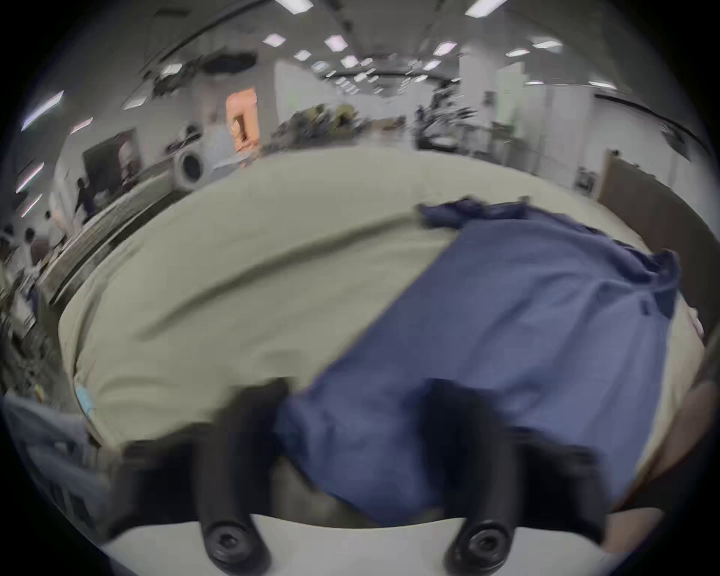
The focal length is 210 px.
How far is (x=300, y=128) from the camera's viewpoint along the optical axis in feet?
16.037

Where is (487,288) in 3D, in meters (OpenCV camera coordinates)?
(0.112, 0.000, 0.167)

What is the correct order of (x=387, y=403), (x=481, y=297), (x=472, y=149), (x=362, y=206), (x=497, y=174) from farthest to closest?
(x=472, y=149) > (x=497, y=174) > (x=362, y=206) > (x=481, y=297) > (x=387, y=403)

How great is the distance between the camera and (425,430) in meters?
0.105

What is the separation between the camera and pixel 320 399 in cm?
9.9

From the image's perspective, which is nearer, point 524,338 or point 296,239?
point 524,338

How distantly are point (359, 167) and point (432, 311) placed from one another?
0.505 m

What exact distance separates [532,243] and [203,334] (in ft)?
1.184

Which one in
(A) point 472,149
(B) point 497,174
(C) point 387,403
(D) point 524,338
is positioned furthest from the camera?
(A) point 472,149

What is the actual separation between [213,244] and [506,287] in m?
0.358

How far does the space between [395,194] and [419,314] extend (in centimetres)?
23.1

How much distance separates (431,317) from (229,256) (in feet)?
0.734

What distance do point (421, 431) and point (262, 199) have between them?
17.72 inches

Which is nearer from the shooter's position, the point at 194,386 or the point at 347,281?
the point at 194,386

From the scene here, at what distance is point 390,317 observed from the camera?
15.8 cm

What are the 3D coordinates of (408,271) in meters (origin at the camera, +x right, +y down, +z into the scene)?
(0.041, -0.015, 0.174)

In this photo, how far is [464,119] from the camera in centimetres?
287.5

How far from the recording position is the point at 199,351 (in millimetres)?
124

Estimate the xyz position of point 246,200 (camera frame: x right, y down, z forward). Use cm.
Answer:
(-24.8, -19.4, 39.8)

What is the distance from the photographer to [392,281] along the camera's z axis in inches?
6.51

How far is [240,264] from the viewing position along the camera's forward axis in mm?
202

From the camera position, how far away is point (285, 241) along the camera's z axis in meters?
0.226

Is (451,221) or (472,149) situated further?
(472,149)
